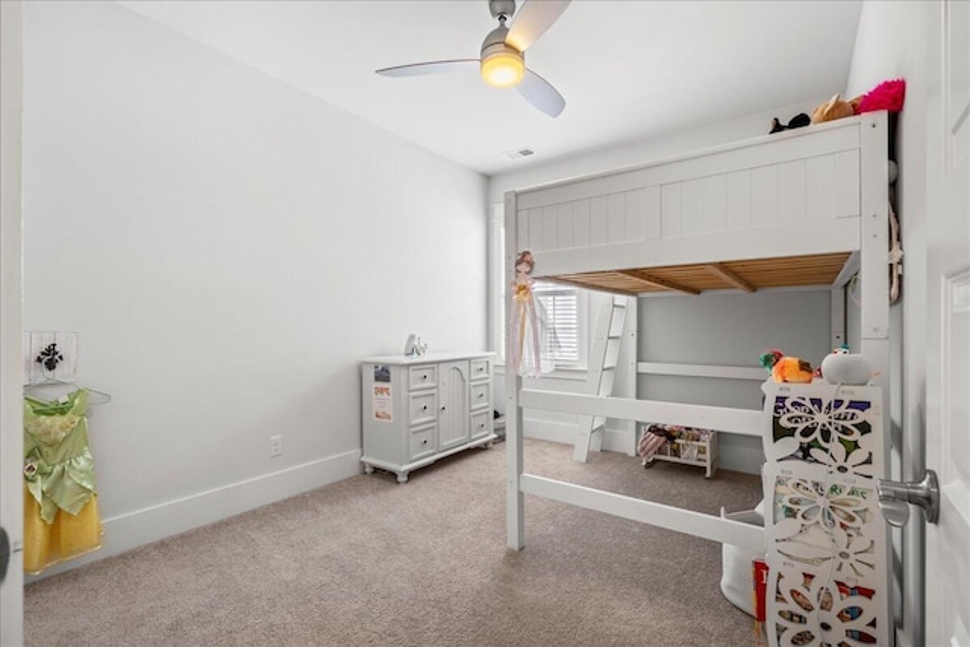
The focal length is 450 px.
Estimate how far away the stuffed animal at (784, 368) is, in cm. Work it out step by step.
Edges: (759, 357), (814, 378)
Physical size ≈ 18.1 cm
Size in pixels = sqrt((814 - 759)^2 + (378 - 357)^2) = 59 px
Distance from the camera = focal length * physical size / size in pixels = 450 * 18.1 / 59 = 138.1 cm
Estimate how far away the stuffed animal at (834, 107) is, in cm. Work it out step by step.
Edges: (812, 113), (857, 104)
Physical size ≈ 14.8 cm
Size in pixels = sqrt((857 - 812)^2 + (113 - 104)^2) = 46 px
Distance from the camera = focal length * physical size / size in pixels = 450 * 14.8 / 46 = 144.8 cm
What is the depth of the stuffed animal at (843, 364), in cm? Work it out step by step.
Edges: (820, 370), (874, 370)
Physical size ≈ 15.2 cm
Size in pixels = 874 - 820 = 54 px
Distance from the camera = focal length * physical size / size in pixels = 450 * 15.2 / 54 = 126.7 cm
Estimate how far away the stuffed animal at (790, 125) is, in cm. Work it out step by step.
Edges: (770, 127), (811, 118)
Physical size ≈ 13.8 cm
Size in pixels = sqrt((811 - 770)^2 + (127 - 118)^2) = 42 px
Distance from the camera = focal length * physical size / size in pixels = 450 * 13.8 / 42 = 147.9 cm
